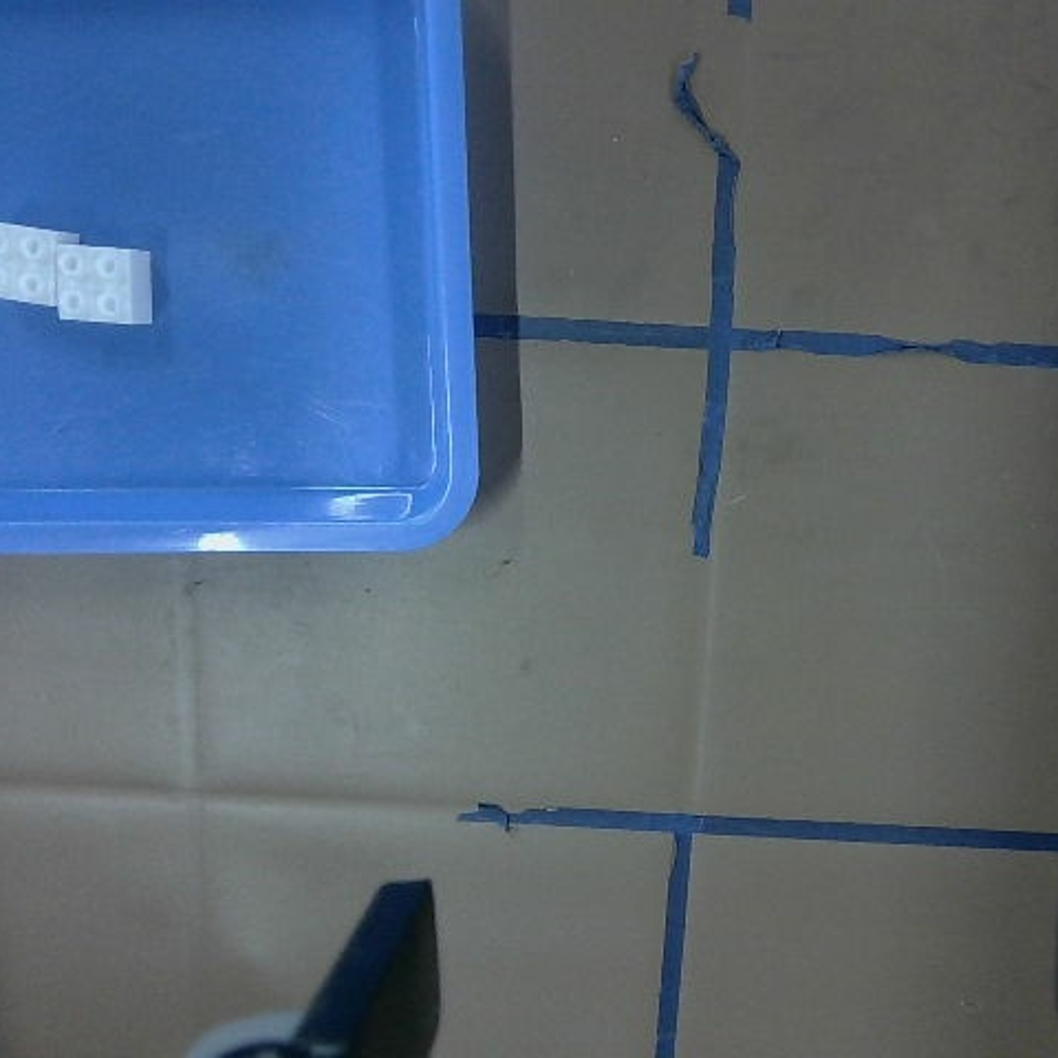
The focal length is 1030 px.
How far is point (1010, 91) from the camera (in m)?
0.441
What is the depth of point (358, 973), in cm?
11.9
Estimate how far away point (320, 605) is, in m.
0.492
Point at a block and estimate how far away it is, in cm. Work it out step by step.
Location: (16, 254)
Opposite edges: (20, 300), (31, 228)
Span in the image = √((31 − 20)² + (300 − 228)²) = 73 px
Physical span ≈ 3.1 cm
Depth = focal length × physical span / span in the image = 1030 × 3.1 / 73 = 43.7 cm
